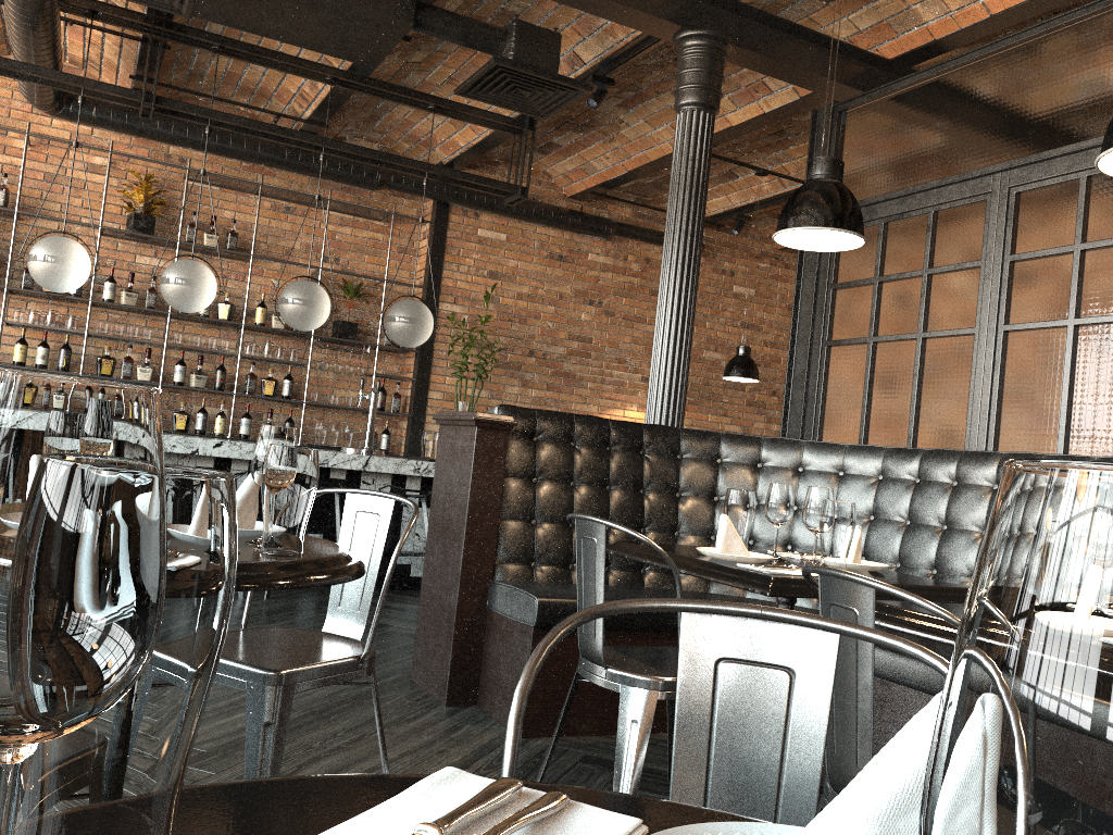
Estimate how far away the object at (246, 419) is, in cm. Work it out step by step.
Opposite edges: (247, 404), (244, 440)
Actual size ≈ 29.6 cm
Apparent size = √((247 - 244)² + (440 - 404)²) = 36 px
Focal length ≈ 960 px
Distance from the camera = focal length × actual size / apparent size = 960 × 29.6 / 36 = 789.3 cm
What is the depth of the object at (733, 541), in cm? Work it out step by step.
Opposite edges: (722, 513), (771, 559)
Actual size ≈ 20.3 cm
Apparent size = √((771 - 722)² + (559 - 513)²) = 67 px
Distance from the camera = focal length × actual size / apparent size = 960 × 20.3 / 67 = 290.9 cm
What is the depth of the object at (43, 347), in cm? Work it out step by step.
Opposite edges: (45, 331), (41, 368)
Actual size ≈ 28.9 cm
Apparent size = √((45 - 41)² + (368 - 331)²) = 37 px
Distance from the camera = focal length × actual size / apparent size = 960 × 28.9 / 37 = 749.8 cm
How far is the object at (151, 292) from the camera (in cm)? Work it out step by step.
Opposite edges: (153, 275), (150, 308)
Actual size ≈ 26.7 cm
Apparent size = √((153 - 150)² + (308 - 275)²) = 33 px
Distance from the camera = focal length × actual size / apparent size = 960 × 26.7 / 33 = 776.7 cm
